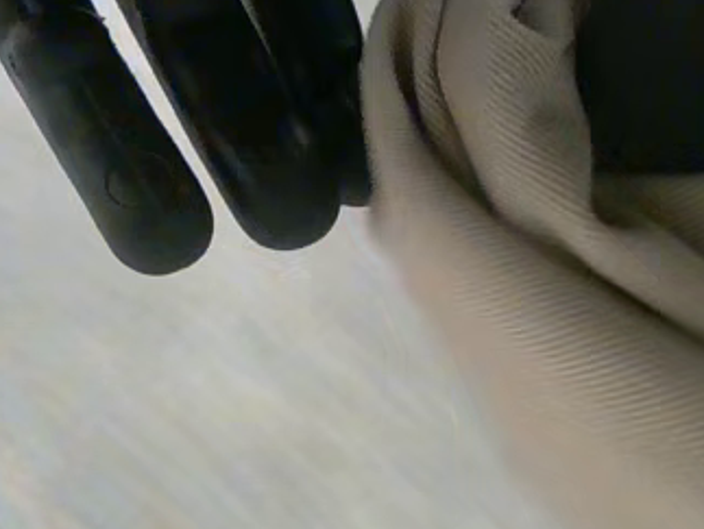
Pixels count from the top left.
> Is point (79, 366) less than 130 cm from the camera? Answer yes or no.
Yes.
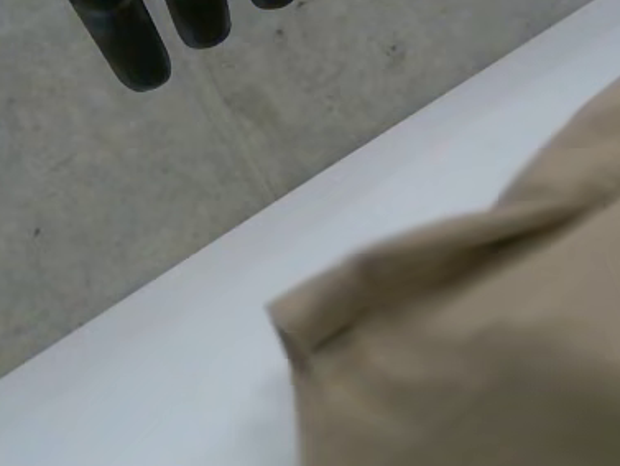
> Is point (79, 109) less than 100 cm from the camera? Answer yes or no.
Yes.
